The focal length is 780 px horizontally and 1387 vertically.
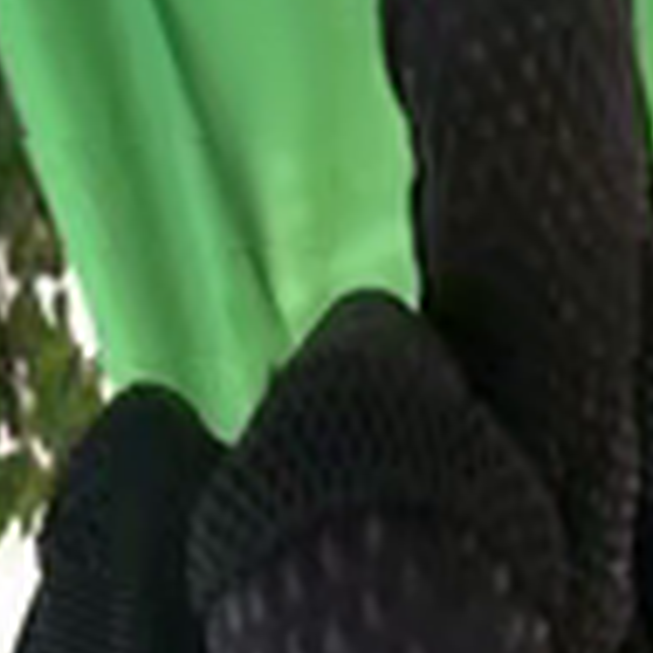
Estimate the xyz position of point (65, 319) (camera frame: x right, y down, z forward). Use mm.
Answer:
(-956, -4, 3093)

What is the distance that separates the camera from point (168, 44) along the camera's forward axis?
136.6 centimetres

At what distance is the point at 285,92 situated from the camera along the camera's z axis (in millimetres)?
1297

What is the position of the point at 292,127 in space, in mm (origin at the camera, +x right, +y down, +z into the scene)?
(-49, -179, 1303)

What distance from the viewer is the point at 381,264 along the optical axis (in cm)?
130.0

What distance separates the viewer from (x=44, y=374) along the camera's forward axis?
306.9 cm

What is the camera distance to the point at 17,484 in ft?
9.984

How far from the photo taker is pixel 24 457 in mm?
3048

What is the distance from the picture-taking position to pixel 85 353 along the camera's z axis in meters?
3.112

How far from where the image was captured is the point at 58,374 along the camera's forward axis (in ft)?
10.140

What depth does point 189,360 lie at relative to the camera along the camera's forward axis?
146.0 cm
